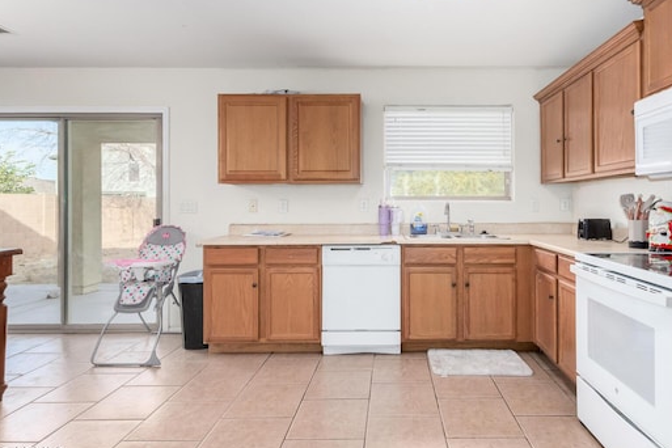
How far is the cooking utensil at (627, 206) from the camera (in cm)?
297.5
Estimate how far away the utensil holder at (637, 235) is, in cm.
264.7
